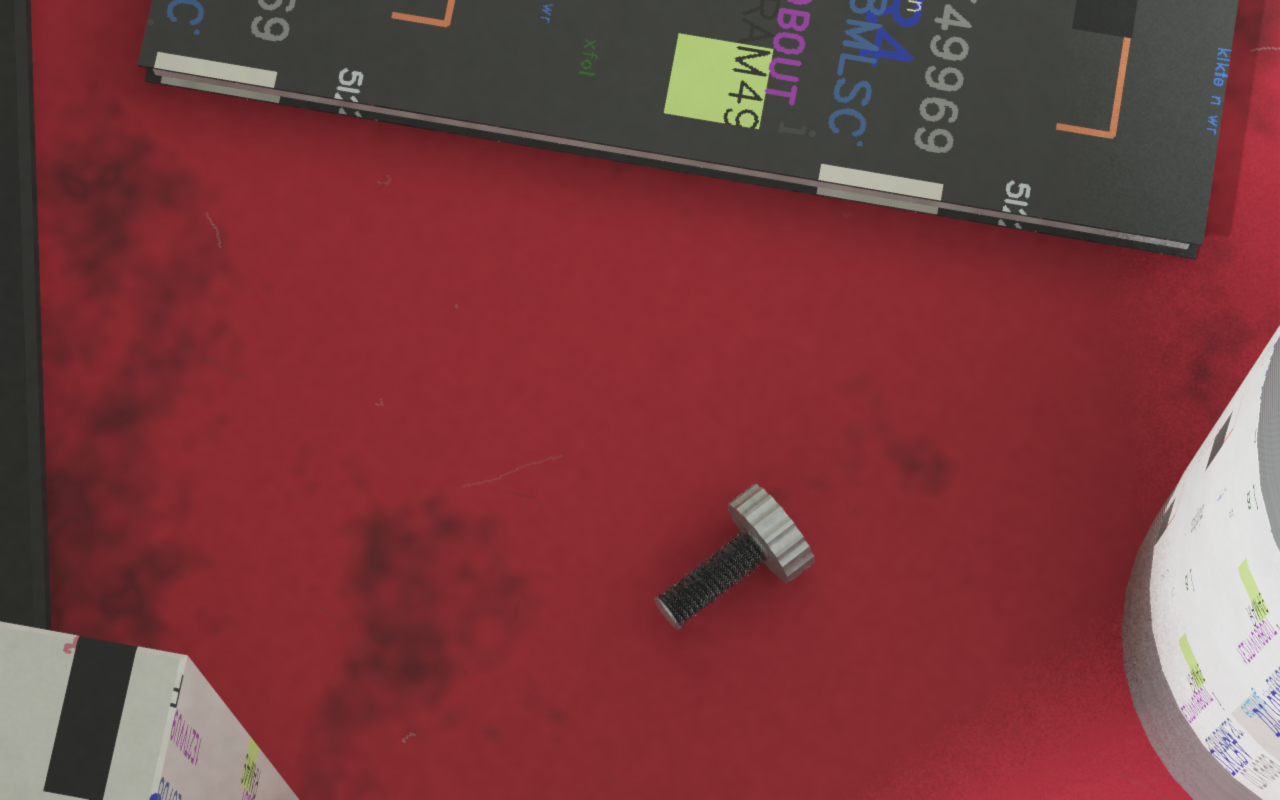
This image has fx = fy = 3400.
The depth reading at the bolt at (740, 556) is 65.0 centimetres.
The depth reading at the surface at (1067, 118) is 67.4 centimetres.
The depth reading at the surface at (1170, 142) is 67.3 centimetres.
